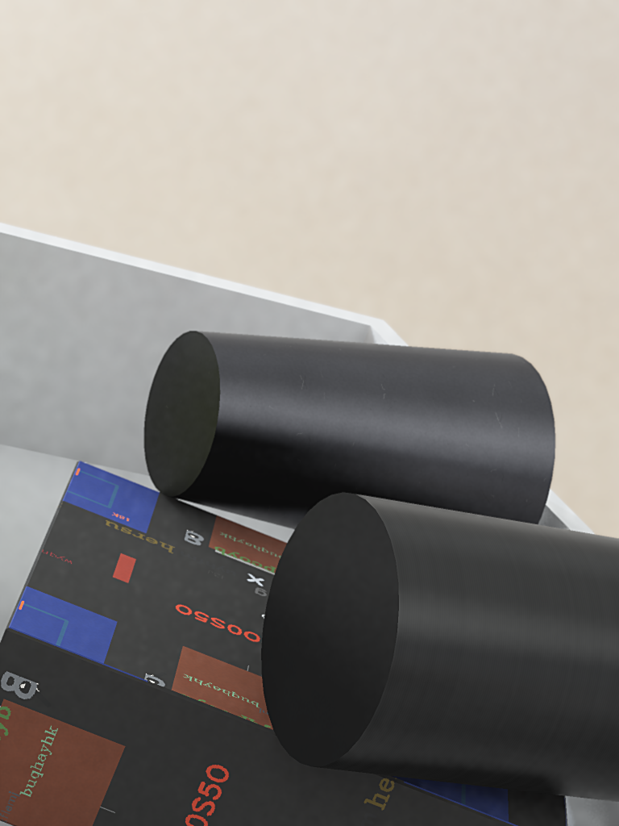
depth excess of the spot at x=307, y=271 over the spot at x=345, y=798:
61.6 centimetres.
the cup at pixel x=347, y=427 / the mug at pixel x=446, y=648 distance:
16.1 centimetres.
estimated 3D distance, the spot at x=241, y=237 to the spot at x=97, y=565:
58.0 centimetres.
the spot at x=291, y=392 depth beyond the mug at pixel x=446, y=648:
14.7 centimetres.
the spot at x=291, y=392 / the spot at x=345, y=798 distance:
14.6 centimetres.
the cup at pixel x=347, y=427 camera range:
81.5 centimetres.
